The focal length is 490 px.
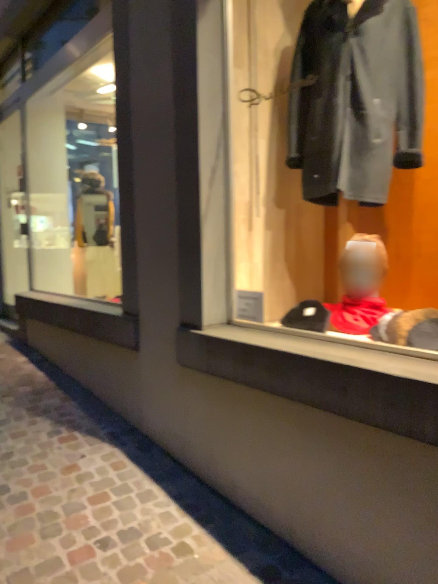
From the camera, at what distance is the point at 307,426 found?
1.73 m

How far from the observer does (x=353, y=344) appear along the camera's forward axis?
1686 mm

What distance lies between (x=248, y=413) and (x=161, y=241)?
0.94 metres

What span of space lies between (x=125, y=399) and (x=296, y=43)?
2106 mm

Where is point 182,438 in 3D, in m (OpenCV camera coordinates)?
(-0.17, 0.74, 2.39)

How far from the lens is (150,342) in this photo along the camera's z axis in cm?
256

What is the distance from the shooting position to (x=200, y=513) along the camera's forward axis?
2.02 metres

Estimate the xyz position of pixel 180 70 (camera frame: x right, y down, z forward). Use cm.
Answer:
(-17, -97, 222)

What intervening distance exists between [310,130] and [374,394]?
1.30 meters

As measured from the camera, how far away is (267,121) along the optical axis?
7.96 ft

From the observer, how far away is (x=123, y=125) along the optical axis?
2.68m

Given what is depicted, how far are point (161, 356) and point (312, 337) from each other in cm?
94

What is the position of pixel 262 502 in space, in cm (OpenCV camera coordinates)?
(18, 87, 197)

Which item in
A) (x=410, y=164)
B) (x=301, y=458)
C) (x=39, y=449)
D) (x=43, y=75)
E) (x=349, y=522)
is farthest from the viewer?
(x=43, y=75)

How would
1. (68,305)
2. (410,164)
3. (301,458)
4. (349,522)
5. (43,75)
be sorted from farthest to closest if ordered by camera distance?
(43,75) > (68,305) > (410,164) > (301,458) > (349,522)

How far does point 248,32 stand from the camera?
2.30 m

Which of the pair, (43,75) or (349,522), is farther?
(43,75)

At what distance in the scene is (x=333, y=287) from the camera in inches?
98.3

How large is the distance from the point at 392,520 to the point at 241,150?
1.61m

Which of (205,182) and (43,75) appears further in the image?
(43,75)

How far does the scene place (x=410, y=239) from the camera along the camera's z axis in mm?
2365

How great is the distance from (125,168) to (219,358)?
122 cm

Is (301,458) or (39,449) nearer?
(301,458)
